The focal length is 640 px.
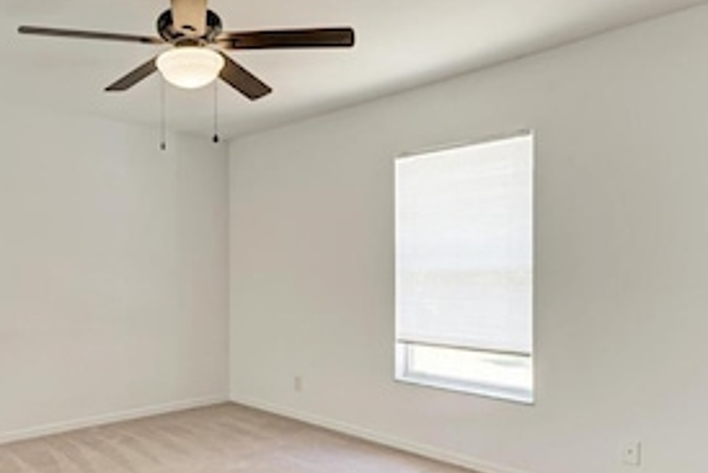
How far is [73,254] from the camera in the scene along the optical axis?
4.53 m

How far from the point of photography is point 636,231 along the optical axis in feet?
11.7

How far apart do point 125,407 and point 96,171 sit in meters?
1.90

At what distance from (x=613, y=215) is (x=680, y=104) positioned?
0.58 meters

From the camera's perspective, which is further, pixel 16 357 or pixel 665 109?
pixel 16 357

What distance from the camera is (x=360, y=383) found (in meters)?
4.73

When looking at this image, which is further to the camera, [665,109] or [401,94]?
[401,94]

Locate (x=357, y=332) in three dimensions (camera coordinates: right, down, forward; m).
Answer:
(-0.03, 0.71, 4.77)

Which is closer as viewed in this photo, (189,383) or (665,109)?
(665,109)

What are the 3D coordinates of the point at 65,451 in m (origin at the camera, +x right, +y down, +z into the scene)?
(-1.94, 1.45, 3.91)

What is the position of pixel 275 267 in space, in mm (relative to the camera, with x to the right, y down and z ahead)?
(-713, 270, 5323)

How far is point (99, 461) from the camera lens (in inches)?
148

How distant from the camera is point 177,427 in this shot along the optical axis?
4.64 metres

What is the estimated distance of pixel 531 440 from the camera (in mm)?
3878

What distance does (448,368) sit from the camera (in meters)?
4.45

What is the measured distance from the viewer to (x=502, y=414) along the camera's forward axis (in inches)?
158

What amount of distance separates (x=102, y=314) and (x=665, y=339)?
3645mm

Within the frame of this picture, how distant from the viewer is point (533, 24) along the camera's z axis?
3.46 meters

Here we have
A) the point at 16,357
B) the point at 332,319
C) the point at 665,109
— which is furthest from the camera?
the point at 332,319

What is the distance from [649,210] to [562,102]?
0.74 meters

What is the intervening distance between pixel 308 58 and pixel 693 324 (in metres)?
2.28

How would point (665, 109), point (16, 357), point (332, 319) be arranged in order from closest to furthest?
1. point (665, 109)
2. point (16, 357)
3. point (332, 319)

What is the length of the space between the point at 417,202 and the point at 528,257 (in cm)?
85
